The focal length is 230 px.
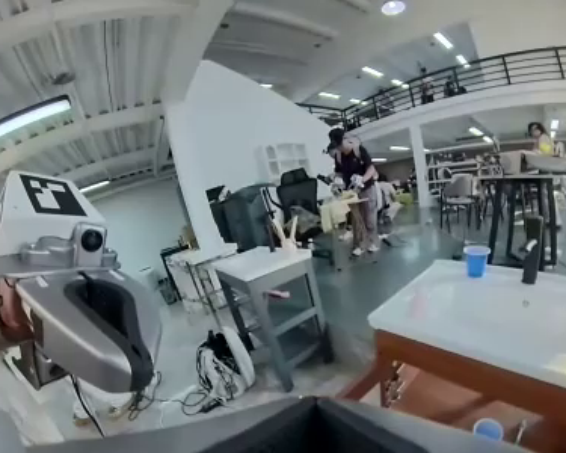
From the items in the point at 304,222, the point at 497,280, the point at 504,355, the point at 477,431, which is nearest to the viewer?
the point at 504,355

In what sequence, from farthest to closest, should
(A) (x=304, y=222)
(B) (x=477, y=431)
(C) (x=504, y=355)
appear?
(A) (x=304, y=222)
(B) (x=477, y=431)
(C) (x=504, y=355)

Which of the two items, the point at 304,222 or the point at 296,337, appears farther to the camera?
the point at 304,222

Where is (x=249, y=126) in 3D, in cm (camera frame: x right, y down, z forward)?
(-58.0, -171.2, 393.6)

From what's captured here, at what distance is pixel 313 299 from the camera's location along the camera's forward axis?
4.067 ft

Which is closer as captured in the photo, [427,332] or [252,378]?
[427,332]

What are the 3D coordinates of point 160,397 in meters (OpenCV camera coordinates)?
(-0.972, 1.194, 1.311)

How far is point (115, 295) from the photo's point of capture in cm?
15.1

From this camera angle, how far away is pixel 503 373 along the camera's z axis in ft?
0.683

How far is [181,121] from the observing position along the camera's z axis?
2.803 meters

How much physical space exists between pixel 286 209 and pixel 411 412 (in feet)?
8.203

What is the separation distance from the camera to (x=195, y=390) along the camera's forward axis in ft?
4.350

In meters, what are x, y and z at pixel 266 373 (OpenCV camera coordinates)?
(-0.142, 0.980, 1.334)

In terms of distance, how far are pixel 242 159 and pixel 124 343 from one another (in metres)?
3.948

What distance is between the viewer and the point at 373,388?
1.346ft

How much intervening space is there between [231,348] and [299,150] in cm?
397.4

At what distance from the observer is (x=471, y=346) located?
0.264 meters

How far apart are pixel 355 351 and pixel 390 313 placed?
2.844 ft

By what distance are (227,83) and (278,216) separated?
2.577m

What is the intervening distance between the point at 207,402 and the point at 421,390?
1291mm

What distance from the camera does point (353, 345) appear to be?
1.127m

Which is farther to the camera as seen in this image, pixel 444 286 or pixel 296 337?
pixel 296 337

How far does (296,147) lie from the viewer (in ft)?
14.624
